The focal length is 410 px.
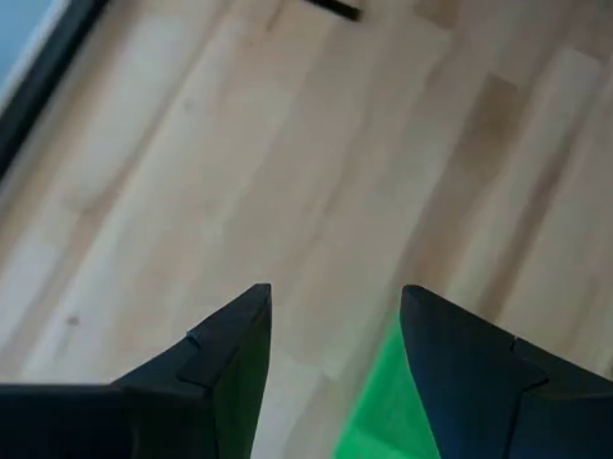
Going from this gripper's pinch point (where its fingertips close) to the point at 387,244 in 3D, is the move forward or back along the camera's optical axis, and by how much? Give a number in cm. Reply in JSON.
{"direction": "forward", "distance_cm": 21.8}

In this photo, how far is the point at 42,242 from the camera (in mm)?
336

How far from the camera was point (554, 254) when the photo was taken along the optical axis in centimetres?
32.2

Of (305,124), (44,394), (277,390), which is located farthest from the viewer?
(305,124)

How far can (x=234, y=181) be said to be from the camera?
0.337 m

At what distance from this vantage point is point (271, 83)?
1.139 ft

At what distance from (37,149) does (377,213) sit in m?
0.288

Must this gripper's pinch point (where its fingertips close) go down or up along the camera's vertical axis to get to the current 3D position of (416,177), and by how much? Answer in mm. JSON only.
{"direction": "up", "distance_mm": 62}

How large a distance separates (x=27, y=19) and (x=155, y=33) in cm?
12.2

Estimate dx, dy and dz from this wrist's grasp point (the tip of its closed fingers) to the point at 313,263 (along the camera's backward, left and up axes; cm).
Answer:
(-21.8, 0.5, -0.7)

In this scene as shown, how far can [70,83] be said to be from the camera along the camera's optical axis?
353 millimetres

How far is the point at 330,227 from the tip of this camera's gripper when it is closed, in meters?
0.222

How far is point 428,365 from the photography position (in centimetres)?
8.9

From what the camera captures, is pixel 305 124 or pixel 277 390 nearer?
pixel 277 390

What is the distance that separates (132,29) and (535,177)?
0.361 meters

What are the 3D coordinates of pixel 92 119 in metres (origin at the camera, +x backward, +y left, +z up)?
(-0.348, 0.180, 0.093)

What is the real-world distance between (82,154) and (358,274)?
9.80 inches

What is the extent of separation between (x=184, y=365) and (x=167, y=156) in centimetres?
30.5

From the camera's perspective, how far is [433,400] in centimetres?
8.7

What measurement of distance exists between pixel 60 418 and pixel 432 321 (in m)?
0.070

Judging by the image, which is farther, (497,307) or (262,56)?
(262,56)

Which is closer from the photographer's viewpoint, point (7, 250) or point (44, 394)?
point (44, 394)

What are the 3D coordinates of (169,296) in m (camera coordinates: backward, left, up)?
(-0.327, 0.109, -0.053)

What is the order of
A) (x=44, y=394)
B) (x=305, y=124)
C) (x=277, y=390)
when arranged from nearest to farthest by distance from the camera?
(x=44, y=394) < (x=277, y=390) < (x=305, y=124)

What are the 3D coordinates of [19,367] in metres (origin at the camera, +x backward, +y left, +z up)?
(-0.324, 0.227, -0.110)

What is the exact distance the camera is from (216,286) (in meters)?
0.327

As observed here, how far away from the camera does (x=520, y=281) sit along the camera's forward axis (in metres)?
0.320
